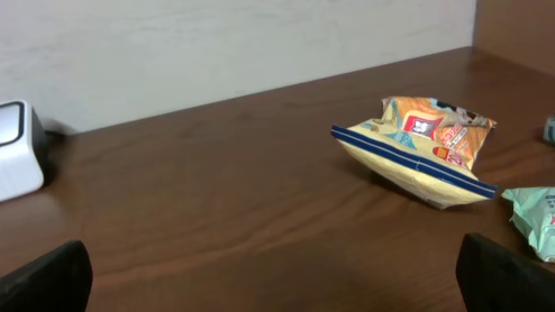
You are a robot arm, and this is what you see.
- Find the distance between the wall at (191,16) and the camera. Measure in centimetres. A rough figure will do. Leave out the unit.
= 54
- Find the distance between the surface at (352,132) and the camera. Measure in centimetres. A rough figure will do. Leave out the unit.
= 34
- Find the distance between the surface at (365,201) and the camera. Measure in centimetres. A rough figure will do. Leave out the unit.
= 37
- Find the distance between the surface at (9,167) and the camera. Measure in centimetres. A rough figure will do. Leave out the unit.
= 43
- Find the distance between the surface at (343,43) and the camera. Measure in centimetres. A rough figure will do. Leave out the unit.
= 63
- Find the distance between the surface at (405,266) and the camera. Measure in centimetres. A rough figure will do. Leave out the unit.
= 30
